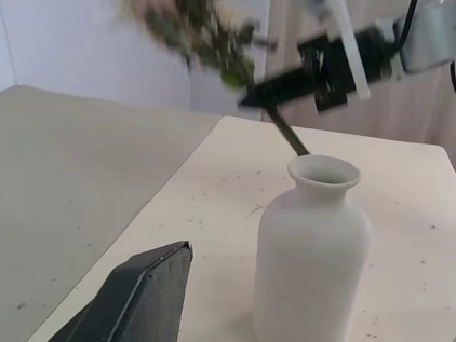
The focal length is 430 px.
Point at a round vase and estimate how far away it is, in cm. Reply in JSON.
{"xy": [310, 260], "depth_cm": 25.8}
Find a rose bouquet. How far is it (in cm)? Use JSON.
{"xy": [198, 13], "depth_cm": 32.8}
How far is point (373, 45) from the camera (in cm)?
36.1
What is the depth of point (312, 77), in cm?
36.7
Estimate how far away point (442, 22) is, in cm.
35.7
